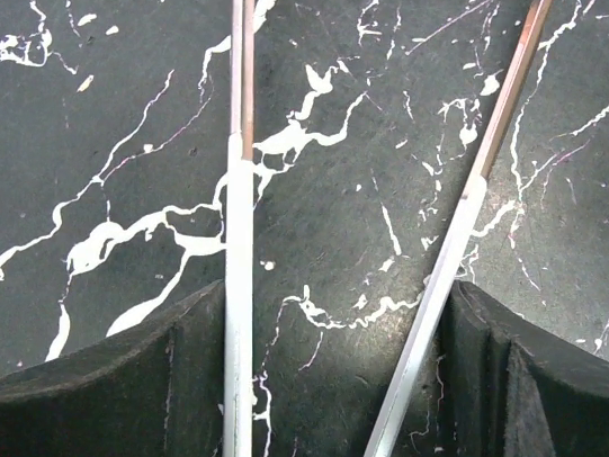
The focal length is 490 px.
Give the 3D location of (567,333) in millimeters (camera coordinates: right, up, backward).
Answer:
(81, -33, -141)

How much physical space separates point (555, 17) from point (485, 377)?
14.4 centimetres

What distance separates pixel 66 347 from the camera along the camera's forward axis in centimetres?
15.9

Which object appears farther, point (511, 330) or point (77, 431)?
point (511, 330)

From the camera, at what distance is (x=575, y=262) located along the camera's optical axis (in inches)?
5.81

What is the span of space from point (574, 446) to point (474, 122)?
0.413 ft

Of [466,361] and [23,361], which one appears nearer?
[466,361]

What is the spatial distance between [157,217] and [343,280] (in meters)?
0.066

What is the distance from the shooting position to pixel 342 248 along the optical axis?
0.158 metres

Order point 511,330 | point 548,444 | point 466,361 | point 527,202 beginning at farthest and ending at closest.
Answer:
point 527,202 → point 466,361 → point 511,330 → point 548,444

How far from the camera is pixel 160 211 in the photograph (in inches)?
6.68

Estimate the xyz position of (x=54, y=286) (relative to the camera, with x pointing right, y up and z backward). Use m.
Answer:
(-0.079, -0.019, -0.166)

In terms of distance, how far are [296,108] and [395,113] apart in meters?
0.035

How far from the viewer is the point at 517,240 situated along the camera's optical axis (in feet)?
0.499

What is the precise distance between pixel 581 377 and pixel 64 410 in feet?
0.252

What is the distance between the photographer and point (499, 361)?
9.9cm

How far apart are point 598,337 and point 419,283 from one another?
0.190ft

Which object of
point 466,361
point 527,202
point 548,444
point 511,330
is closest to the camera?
point 548,444

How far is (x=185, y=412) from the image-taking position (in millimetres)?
116

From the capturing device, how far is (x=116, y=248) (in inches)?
6.58

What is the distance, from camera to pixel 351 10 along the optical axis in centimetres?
18.6

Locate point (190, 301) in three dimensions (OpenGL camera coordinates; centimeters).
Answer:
(-3.0, -2.0, -13.6)

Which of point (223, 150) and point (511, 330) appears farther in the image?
point (223, 150)
